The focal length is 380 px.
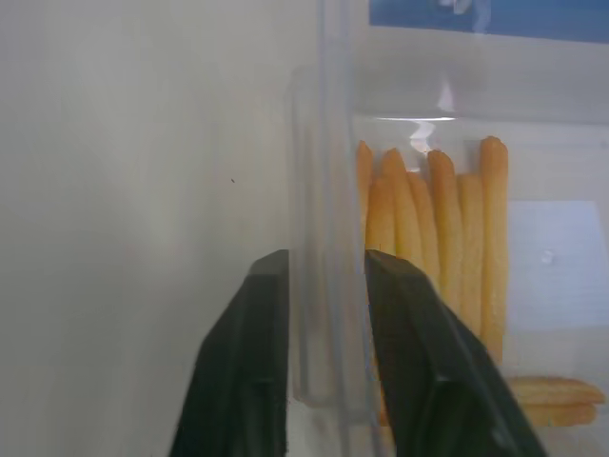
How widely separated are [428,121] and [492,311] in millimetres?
72

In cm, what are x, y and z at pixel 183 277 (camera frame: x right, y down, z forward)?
(-3.8, 1.5, 11.8)

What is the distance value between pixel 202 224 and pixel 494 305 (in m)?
0.100

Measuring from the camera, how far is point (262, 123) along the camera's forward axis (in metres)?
0.134

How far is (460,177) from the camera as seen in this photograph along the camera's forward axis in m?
0.130

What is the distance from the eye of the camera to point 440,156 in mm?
133

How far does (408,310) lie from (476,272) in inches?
2.60

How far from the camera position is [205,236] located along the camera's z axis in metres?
0.124

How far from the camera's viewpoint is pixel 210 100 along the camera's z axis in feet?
0.447

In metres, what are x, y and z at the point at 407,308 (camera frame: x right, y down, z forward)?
(0.019, 0.014, 0.069)

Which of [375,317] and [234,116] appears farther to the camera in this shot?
[234,116]

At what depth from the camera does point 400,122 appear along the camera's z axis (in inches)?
5.47

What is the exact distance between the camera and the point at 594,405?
120 mm

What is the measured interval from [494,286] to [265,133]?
0.307 feet

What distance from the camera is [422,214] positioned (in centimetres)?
12.4

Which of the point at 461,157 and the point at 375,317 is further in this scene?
the point at 461,157

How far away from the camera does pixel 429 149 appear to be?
139 mm

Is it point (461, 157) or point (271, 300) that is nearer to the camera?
point (271, 300)

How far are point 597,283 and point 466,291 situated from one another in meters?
0.056

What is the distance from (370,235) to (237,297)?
0.188 feet

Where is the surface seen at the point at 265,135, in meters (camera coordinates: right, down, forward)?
(-0.014, -0.033, 0.133)
